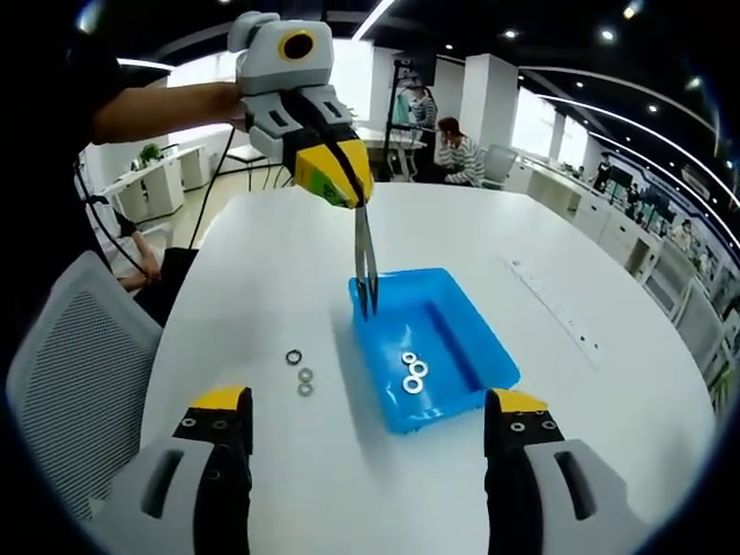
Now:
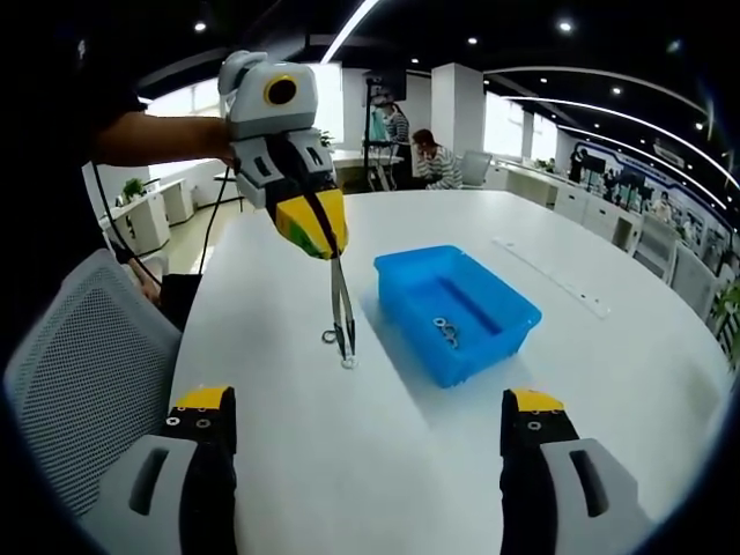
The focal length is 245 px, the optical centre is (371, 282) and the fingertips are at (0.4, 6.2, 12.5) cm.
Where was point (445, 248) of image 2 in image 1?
[436, 270]
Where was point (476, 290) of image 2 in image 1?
[460, 326]
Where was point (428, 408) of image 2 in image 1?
[379, 454]
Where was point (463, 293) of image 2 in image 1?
[445, 324]
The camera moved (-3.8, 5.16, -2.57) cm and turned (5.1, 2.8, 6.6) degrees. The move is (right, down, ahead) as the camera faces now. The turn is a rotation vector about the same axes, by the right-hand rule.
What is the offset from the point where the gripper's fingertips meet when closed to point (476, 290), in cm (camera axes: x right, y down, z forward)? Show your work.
Match in image 1: (460, 326)
Lens distortion: small
With the camera's turn undone = (460, 326) rotated by (-5.1, -2.8, -6.6) degrees = (454, 338)
Parallax in y = 338 - 290 = 48 px
Pixels from centre = 338 - 282 = 56 px
Depth = (focal length × move down - pixels from centre × move ahead) / parallax = (245 × 5.16 - 56 × (-2.57)) / 48 = (1264.2 - (-143.92)) / 48 = 1408.12 / 48 = 29.3 cm
Right of the camera ≈ 13.5 cm
Down from the camera ≈ 1.0 cm
From the fingertips = (right, down, depth) - fingertips = (13.5, 1.0, 29.3) - (0.4, 6.2, 12.5) = (13.1, -5.2, 16.8) cm
If I closed now, would that point be between the fingertips? no
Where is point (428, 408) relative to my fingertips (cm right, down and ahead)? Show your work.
Match in image 1: (379, 454)
Lens distortion: too large to triangulate
Depth by eye ≈ 18.3 cm
Right of the camera ≈ 4.8 cm
Down from the camera ≈ 10.6 cm
From the fingertips = (right, down, depth) - fingertips = (4.8, 10.6, 18.3) - (0.4, 6.2, 12.5) = (4.4, 4.4, 5.8) cm
If I closed now, would that point be between the fingertips? no
